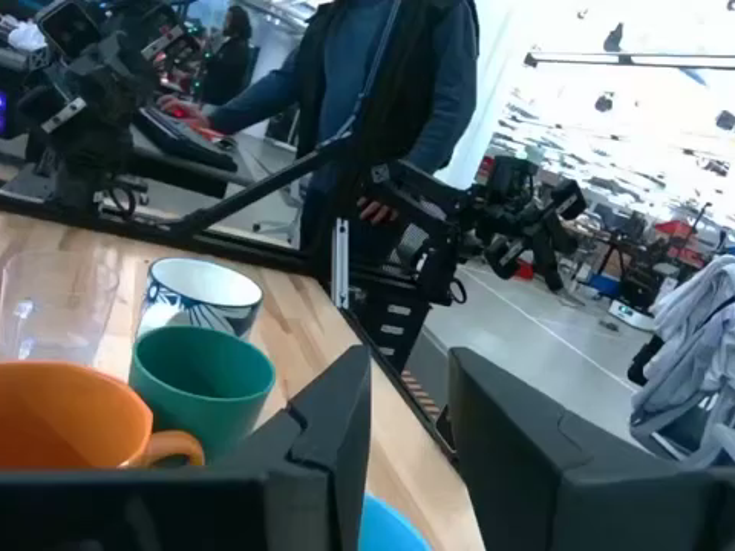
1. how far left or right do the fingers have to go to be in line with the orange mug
7.1 inches left.
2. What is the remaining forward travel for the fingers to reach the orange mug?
4.0 inches.
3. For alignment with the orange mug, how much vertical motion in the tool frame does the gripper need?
3.4 inches down.
